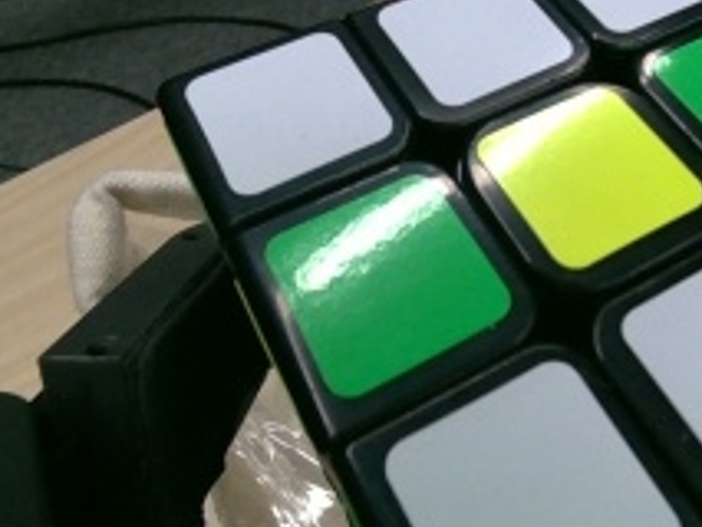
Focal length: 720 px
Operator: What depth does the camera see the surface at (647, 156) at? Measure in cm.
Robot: Roughly 6.6 cm
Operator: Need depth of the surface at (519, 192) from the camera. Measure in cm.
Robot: Roughly 6.6 cm
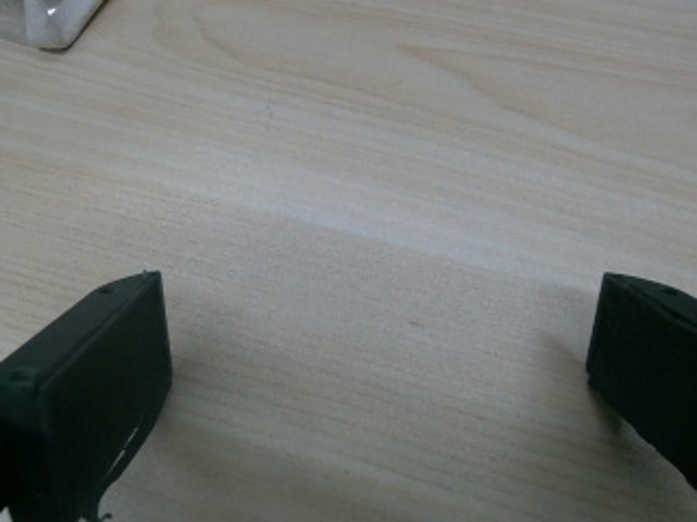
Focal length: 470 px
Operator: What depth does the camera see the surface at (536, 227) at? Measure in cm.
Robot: Roughly 12.0 cm
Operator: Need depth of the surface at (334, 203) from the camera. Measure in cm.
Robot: Roughly 12.1 cm
